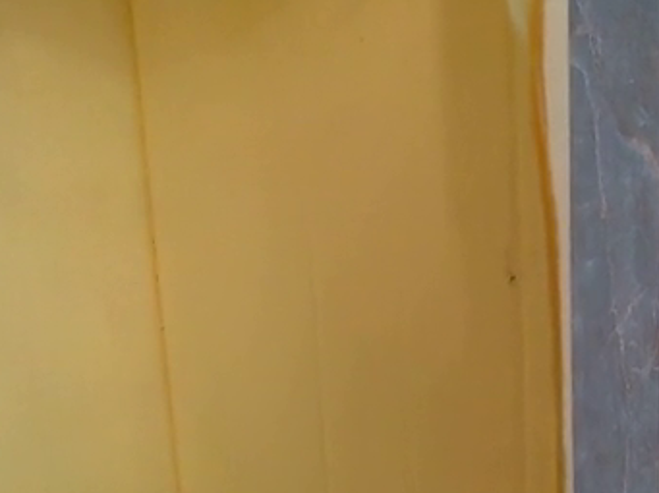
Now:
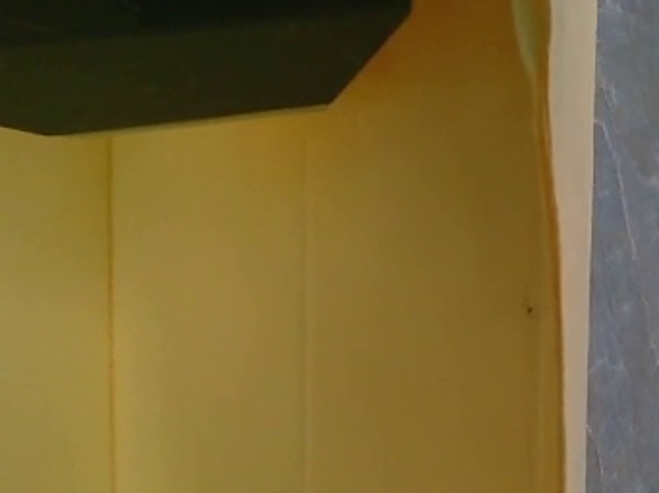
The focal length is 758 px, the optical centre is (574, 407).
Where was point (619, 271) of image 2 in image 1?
[585, 225]
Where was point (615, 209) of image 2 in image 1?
[588, 160]
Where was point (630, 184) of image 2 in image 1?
[608, 140]
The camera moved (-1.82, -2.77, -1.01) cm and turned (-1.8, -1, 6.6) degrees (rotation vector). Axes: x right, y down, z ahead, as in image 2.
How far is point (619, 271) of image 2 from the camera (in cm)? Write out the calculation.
Same point in image 1: (585, 225)
Lens distortion: small
Corrected for the turn = (585, 225) rotated by (1.8, 1, -6.6) degrees = (576, 199)
Parallax in y = 199 - 271 = -72 px
Pixels from centre = 199 - 407 = -208 px
Depth = (focal length × move down - pixels from centre × move ahead) / parallax = (758 × (-2.77) - (-208) × (-1.01)) / (-72) = (-2099.66 - 210.08) / (-72) = -2309.74 / (-72) = 32.1 cm
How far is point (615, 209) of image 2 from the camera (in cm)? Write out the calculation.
Same point in image 1: (588, 160)
Lens distortion: small
Corrected for the turn = (588, 160) rotated by (1.8, 1, -6.6) degrees = (571, 133)
Parallax in y = 133 - 209 = -76 px
Pixels from centre = 133 - 407 = -274 px
Depth = (focal length × move down - pixels from centre × move ahead) / parallax = (758 × (-2.77) - (-274) × (-1.01)) / (-76) = (-2099.66 - 276.74) / (-76) = -2376.4 / (-76) = 31.3 cm
